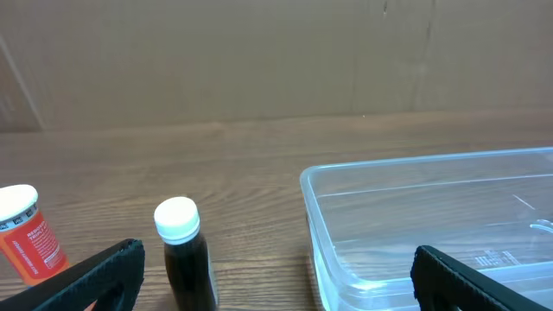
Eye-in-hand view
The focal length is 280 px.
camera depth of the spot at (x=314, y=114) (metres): 0.630
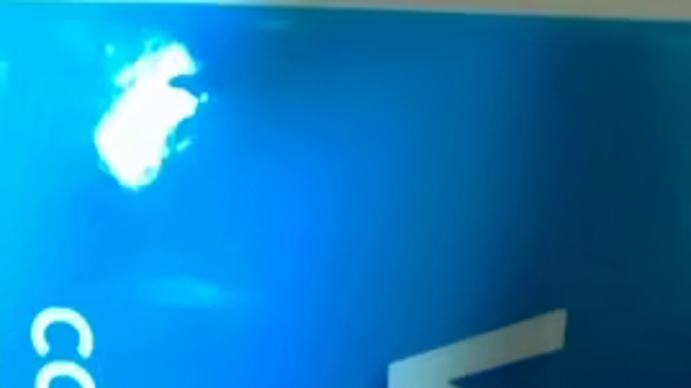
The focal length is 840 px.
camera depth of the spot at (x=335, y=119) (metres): 0.052
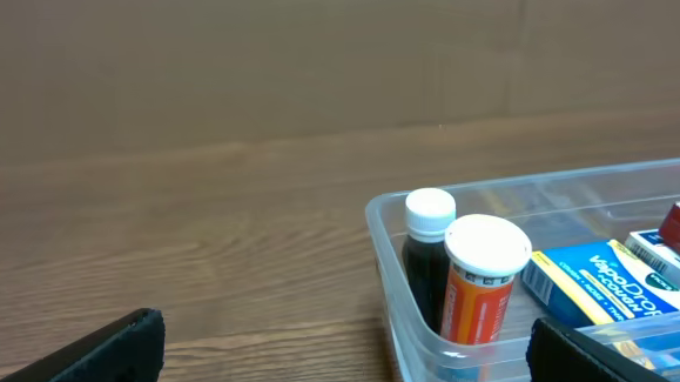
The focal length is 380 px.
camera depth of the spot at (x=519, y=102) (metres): 0.640
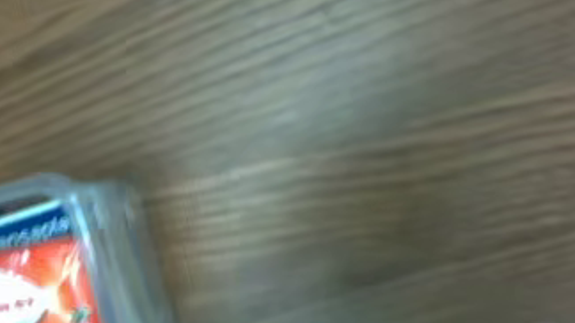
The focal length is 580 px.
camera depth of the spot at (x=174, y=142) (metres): 0.339
